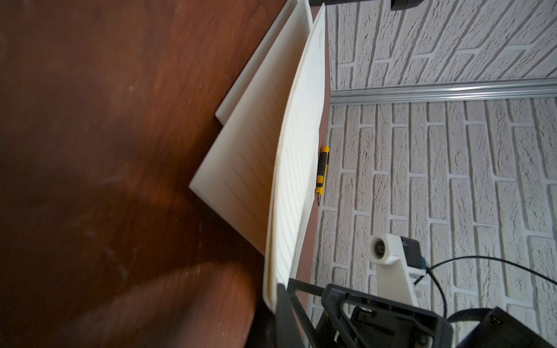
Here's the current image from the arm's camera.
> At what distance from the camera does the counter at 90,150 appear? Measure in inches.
1.9
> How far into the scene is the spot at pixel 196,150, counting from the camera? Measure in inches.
3.1
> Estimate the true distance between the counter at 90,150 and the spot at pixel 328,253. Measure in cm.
59.0
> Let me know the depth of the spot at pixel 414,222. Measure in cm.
52.4
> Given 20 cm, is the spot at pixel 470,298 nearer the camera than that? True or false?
false
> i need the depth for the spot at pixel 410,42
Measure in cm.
48.5
